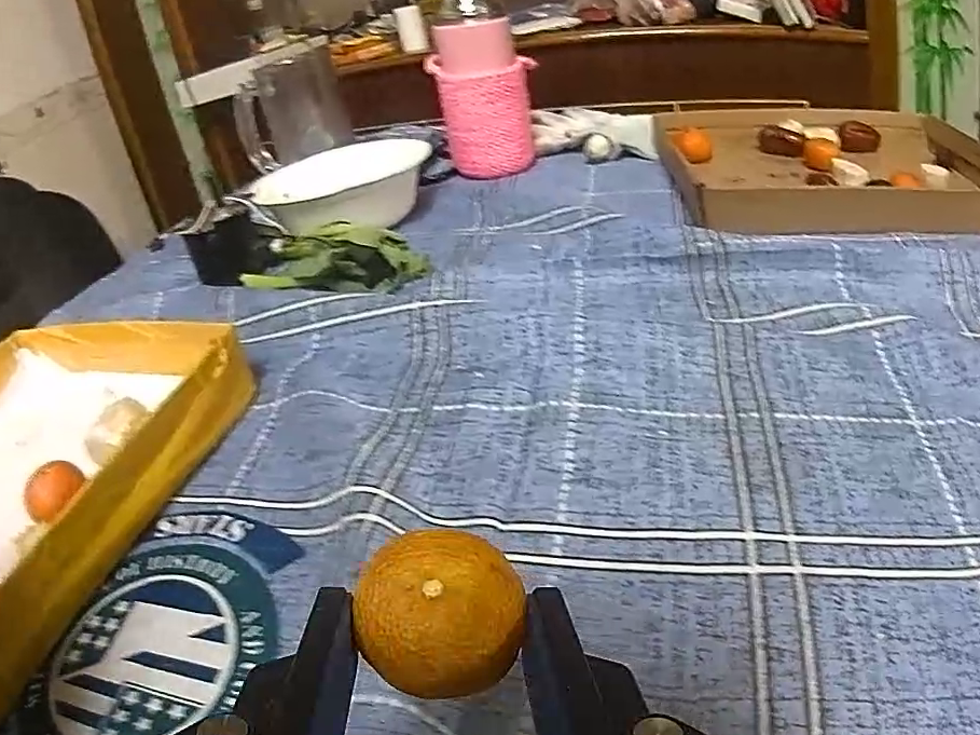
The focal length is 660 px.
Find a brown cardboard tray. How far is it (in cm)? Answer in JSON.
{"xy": [869, 207], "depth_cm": 35.0}
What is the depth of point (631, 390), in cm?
28.8
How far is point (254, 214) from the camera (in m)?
0.476
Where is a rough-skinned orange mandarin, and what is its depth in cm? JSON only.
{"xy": [440, 628], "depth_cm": 10.3}
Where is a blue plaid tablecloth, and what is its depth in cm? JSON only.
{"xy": [815, 418], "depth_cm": 24.8}
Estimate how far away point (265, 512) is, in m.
0.275
